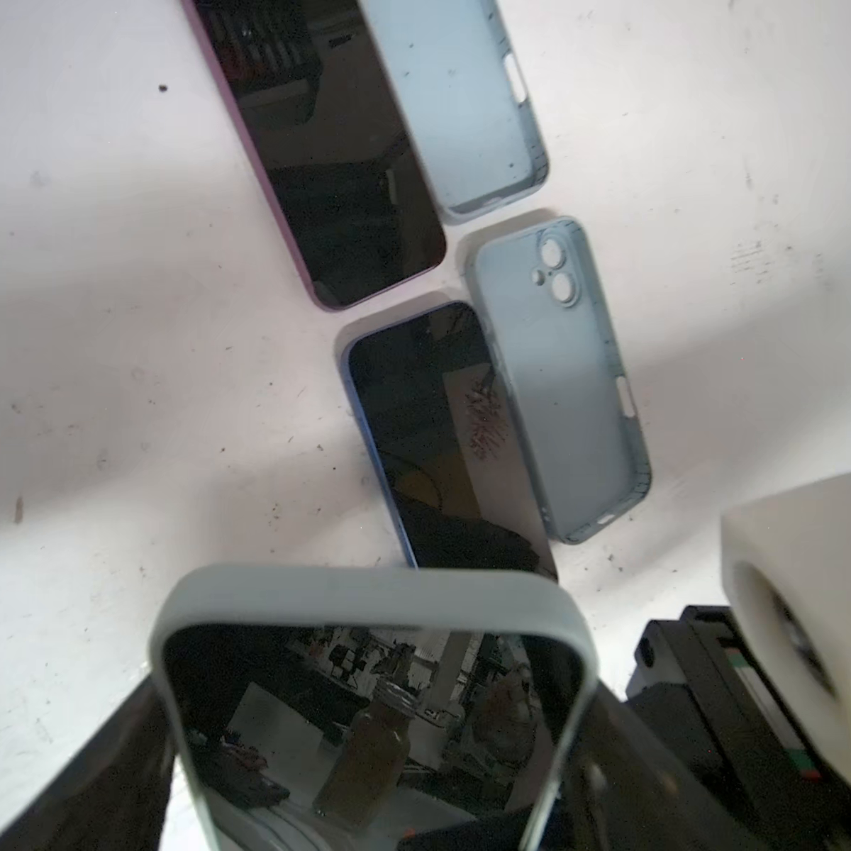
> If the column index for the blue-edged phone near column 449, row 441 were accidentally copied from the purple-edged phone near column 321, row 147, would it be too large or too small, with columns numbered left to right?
too small
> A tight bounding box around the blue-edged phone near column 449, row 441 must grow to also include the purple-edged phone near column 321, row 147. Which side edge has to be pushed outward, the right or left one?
left
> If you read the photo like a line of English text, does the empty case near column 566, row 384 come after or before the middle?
after
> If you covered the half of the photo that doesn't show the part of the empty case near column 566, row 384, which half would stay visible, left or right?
right
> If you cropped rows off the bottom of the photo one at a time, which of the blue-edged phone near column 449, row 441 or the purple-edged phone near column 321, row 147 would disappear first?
the blue-edged phone
